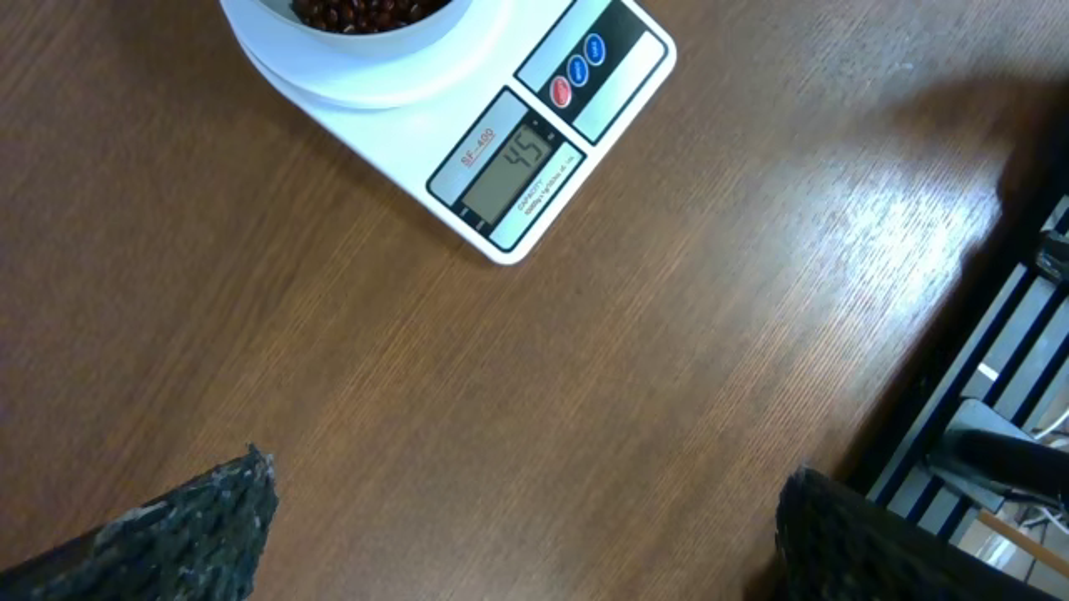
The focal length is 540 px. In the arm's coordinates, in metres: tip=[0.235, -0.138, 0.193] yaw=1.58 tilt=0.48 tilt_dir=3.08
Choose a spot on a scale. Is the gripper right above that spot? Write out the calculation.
Scale: pixel (518, 169)
Spot straight below the gripper: (519, 371)
Offset right in the picture: about -0.002 m
Offset up in the picture: about 0.106 m
Picture right, in the arm's axes = (cos(yaw), sin(yaw)) = (cos(1.58), sin(1.58)) = (-0.009, 1.000)
Picture up, in the arm's axes = (-sin(yaw), cos(yaw)) = (-1.000, -0.009)
Move = offset right * picture right + offset up * picture up = -0.002 * (-0.009, 1.000) + 0.106 * (-1.000, -0.009) = (-0.106, -0.003) m
New position = tip + move = (0.235, -0.138) + (-0.106, -0.003) = (0.129, -0.141) m
Length of the move = sqrt((-0.106)^2 + (-0.003)^2) = 0.106 m
Lined up (within 0.02 m)? 0.106 >= 0.02, so no
